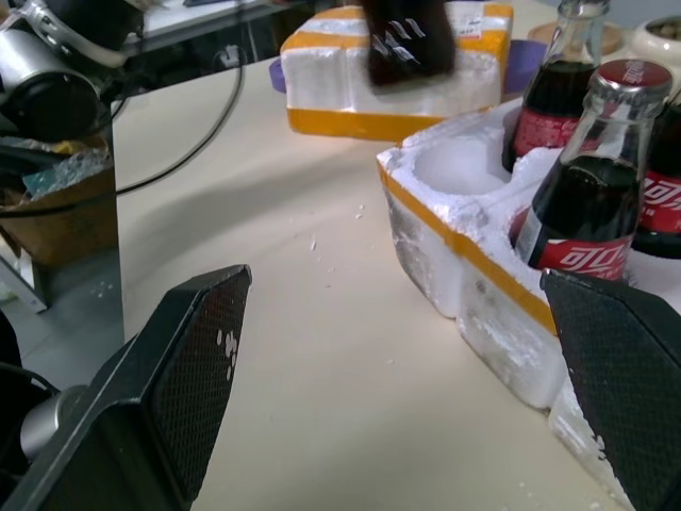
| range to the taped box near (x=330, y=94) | 18.7 inches |
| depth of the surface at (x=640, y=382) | 2.7 inches |
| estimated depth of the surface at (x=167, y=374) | 2.4 inches |
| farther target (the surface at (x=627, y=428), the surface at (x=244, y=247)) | the surface at (x=244, y=247) |
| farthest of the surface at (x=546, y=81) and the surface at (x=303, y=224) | the surface at (x=303, y=224) |
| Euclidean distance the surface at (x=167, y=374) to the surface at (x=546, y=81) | 12.2 inches |
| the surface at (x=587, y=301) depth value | 3.3 inches |
